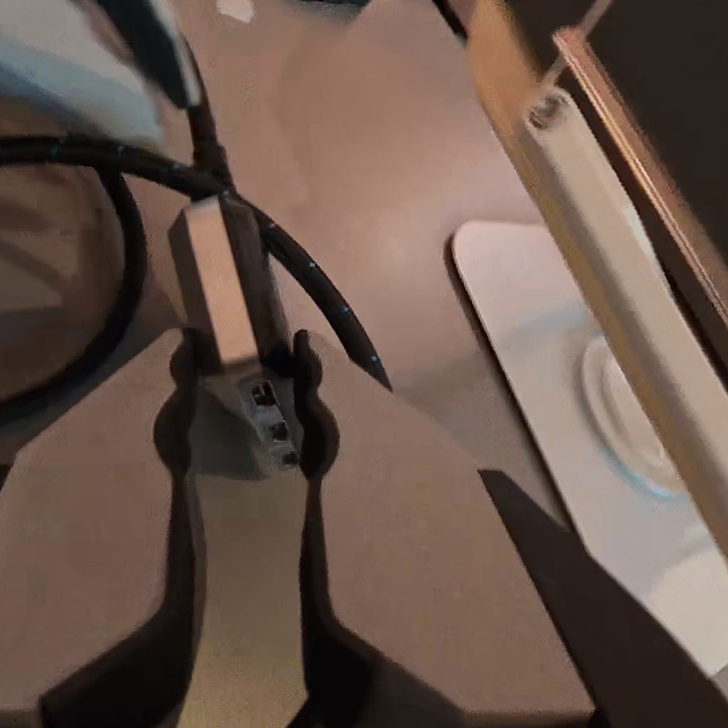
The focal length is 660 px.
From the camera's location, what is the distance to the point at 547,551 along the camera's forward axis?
8.5 centimetres

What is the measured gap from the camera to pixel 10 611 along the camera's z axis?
0.215 ft

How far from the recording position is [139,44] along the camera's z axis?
0.168m

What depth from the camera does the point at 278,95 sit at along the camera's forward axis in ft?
1.016

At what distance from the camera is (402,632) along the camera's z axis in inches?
2.82

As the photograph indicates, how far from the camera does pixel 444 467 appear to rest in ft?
0.321

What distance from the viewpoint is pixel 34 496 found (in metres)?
0.081

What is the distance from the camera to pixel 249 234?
139 mm
